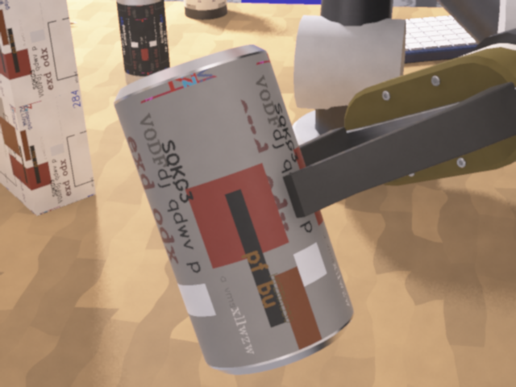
The spot at (202,139) has a depth from the camera of 0.295m.
In this image, the depth of the can near (234,210) is roughly 0.298m.
The spot at (281,193) sits 0.304m from the camera.
In terms of distance to the camera, between the spot at (11,148) and the spot at (314,11) the larger belongs to the spot at (314,11).
The distance between the lens and the spot at (200,324) is 0.317m.
The z-distance from the camera to the spot at (81,63) is 1.033m.
The spot at (214,333) is at a depth of 0.312m.
